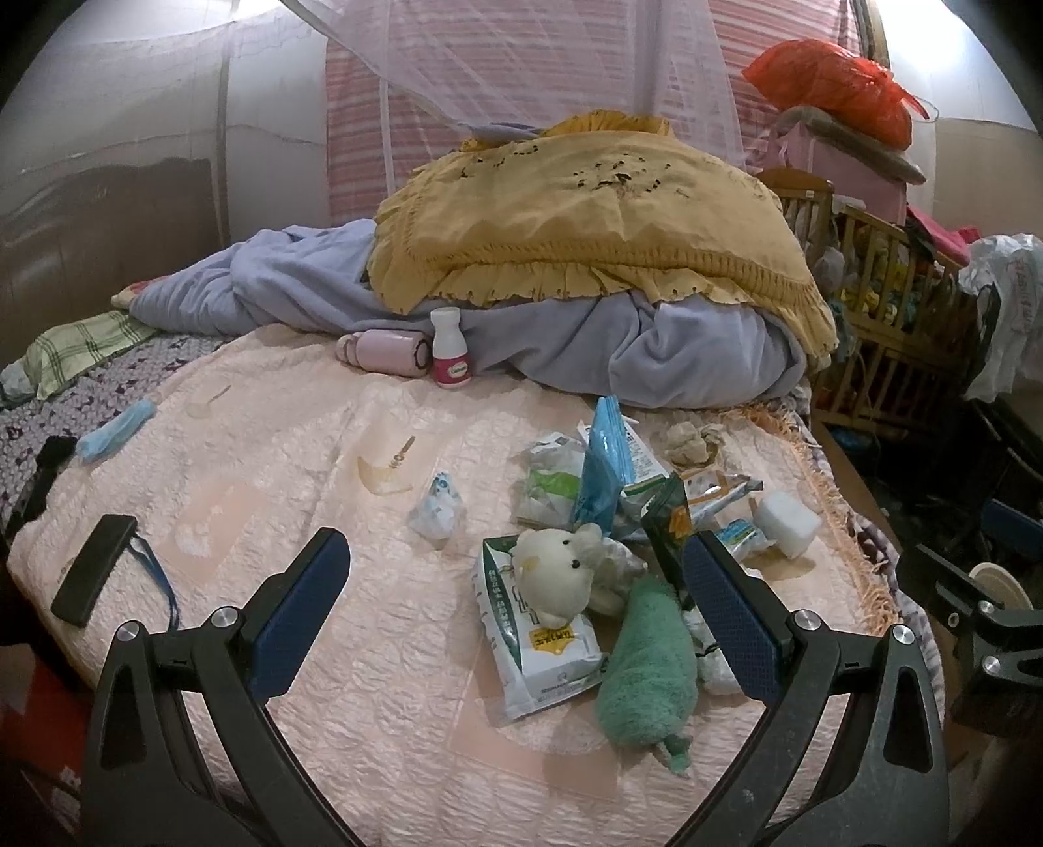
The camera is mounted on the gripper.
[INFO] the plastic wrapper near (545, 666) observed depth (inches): 8
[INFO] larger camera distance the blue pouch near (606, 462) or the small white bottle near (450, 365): small white bottle
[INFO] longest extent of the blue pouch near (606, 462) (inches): 3
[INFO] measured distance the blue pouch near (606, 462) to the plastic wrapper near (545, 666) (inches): 5
